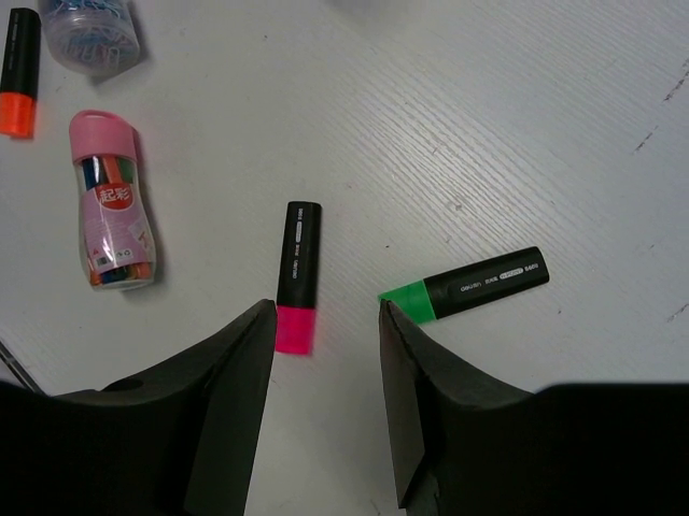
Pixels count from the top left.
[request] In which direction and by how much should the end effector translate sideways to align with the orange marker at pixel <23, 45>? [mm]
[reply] 262 left
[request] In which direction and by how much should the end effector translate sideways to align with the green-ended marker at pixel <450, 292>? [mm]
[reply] 72 right
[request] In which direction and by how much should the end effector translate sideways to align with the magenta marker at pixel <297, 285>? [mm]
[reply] 26 left
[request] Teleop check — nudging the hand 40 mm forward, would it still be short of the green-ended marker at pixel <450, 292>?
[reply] yep
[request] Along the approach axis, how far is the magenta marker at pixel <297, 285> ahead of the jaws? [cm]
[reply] 8.8
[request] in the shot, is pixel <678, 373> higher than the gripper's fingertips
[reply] nope
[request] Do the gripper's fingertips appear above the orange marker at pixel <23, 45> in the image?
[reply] nope
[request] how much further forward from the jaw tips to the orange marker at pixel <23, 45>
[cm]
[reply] 27.6
